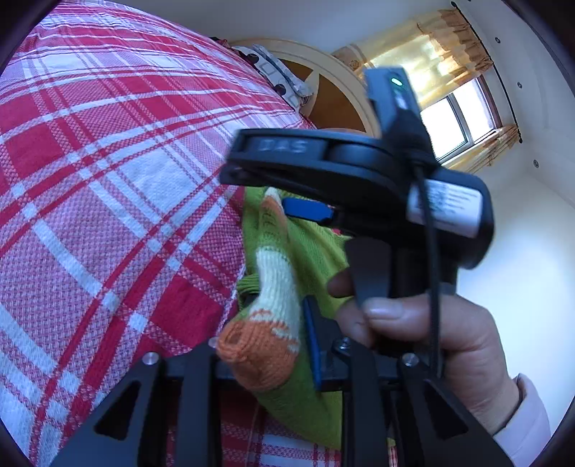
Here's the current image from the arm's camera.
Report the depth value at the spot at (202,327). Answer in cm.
8.9 cm.
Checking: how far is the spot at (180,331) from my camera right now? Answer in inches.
3.1 in.
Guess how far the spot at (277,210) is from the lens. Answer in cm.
14.8 cm.
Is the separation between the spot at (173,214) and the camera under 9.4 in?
Yes.
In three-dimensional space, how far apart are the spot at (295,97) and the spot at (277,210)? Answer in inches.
47.8 in.
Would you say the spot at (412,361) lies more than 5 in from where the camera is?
No.
